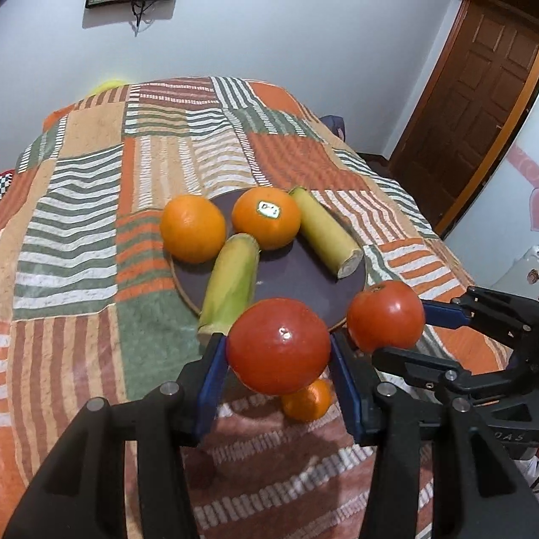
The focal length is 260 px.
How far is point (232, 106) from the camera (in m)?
0.474
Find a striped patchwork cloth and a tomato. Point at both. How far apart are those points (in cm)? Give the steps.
Striped patchwork cloth: pixel (67, 254), depth ≈ 21.0 cm
Tomato: pixel (279, 345), depth ≈ 9.6 cm
Gap across the image ≈ 23.2 cm
Depth gap = 21.0 - 9.6 = 11.4 cm
Total distance = √(gap across the image² + depth gap²) = √(23.2² + 11.4²) = 25.8 cm
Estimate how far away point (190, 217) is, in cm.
20.3
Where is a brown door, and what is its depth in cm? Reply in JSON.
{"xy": [474, 106], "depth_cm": 117.8}
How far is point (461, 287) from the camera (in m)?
0.312
